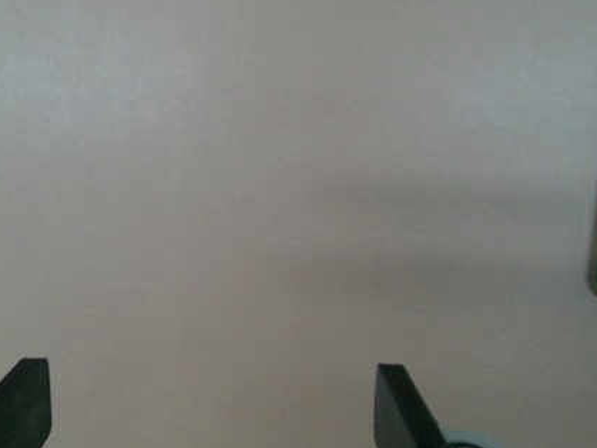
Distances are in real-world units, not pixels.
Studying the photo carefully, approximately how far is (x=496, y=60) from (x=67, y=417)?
0.613 metres

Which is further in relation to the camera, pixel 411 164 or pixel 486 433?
pixel 486 433

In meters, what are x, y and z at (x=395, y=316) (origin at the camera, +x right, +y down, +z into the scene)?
(0.105, 0.100, 0.630)

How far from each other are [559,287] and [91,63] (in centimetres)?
56.5

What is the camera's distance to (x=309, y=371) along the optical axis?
0.631 m

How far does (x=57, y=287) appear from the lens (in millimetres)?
591

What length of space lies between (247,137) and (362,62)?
0.480 ft

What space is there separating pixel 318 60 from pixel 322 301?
0.856 ft

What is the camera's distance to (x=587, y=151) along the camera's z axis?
62.1 cm

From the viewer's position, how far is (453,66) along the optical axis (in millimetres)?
593

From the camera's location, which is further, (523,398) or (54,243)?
(523,398)

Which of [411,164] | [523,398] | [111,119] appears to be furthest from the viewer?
[523,398]

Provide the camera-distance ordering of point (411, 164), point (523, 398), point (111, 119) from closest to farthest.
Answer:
1. point (111, 119)
2. point (411, 164)
3. point (523, 398)

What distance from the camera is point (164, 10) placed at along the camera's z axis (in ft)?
1.821

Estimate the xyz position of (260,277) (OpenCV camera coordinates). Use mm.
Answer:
(-43, 58, 610)

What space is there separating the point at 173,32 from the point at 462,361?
1.576 feet

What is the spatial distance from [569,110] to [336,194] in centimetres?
26.6

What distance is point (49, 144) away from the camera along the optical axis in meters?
0.566

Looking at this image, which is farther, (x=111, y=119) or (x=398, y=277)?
(x=398, y=277)

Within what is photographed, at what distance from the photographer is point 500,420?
66.0 centimetres

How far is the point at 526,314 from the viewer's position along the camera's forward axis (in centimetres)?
64.4

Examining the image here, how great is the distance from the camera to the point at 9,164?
566mm

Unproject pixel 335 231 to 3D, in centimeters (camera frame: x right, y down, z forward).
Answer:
(3.9, 0.8, 61.0)
